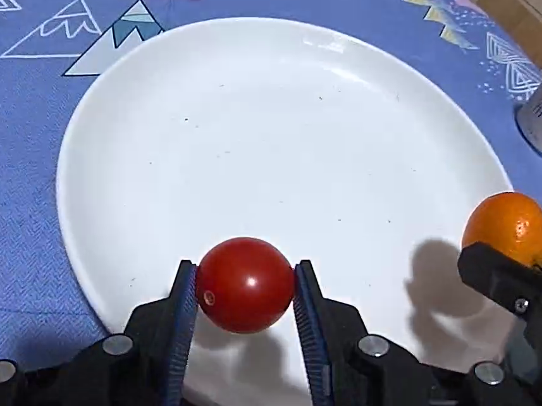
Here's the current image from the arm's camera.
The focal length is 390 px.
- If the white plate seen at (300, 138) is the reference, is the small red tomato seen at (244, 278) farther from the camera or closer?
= closer
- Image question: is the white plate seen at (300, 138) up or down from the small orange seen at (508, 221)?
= up
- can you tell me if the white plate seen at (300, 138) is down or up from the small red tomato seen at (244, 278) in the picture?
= up
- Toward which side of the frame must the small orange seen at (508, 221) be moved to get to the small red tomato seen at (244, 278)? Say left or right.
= left
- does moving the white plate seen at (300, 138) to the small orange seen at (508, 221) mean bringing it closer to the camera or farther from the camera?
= closer
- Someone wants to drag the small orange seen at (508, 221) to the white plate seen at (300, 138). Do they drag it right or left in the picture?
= left
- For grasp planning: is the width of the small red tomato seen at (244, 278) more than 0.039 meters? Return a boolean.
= false
